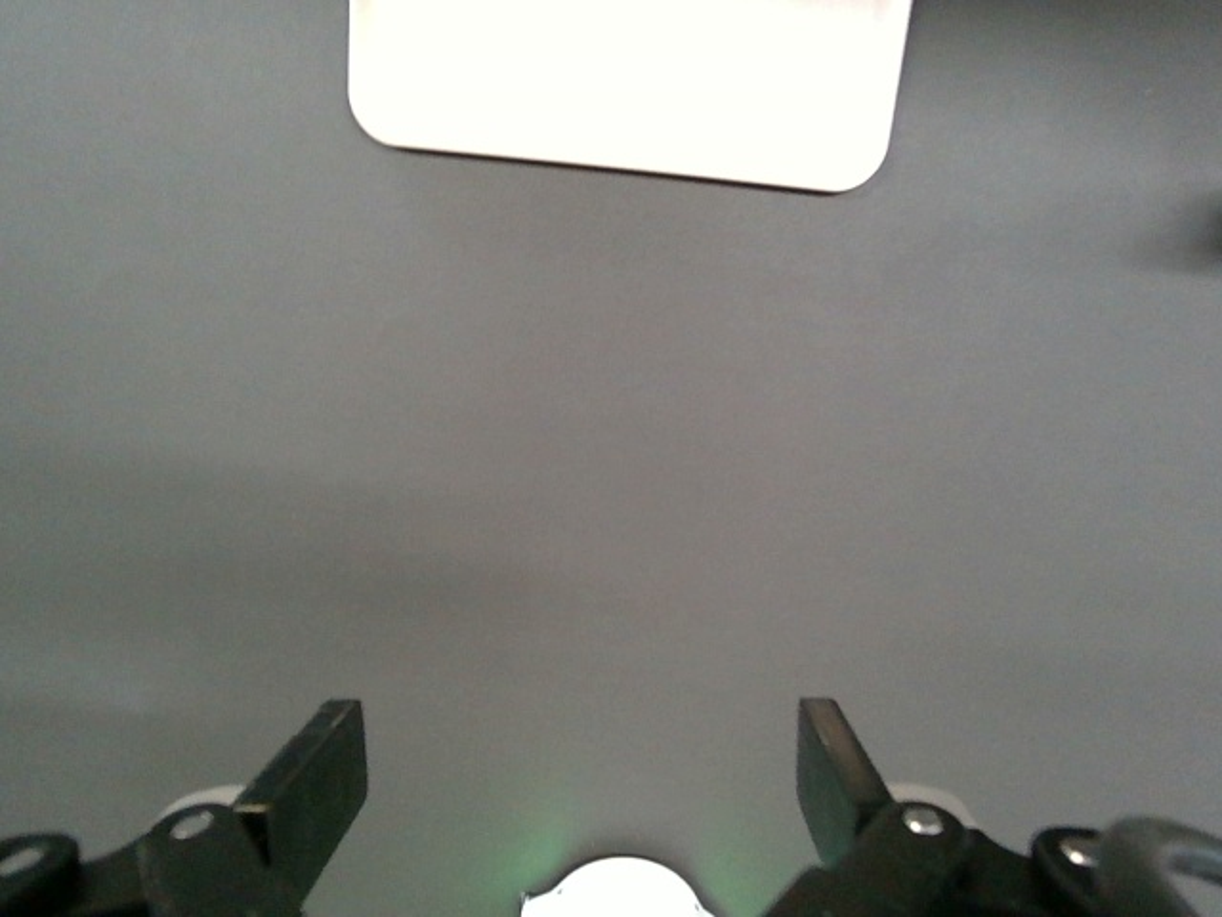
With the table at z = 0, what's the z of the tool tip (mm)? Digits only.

411

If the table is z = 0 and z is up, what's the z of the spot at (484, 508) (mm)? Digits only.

0

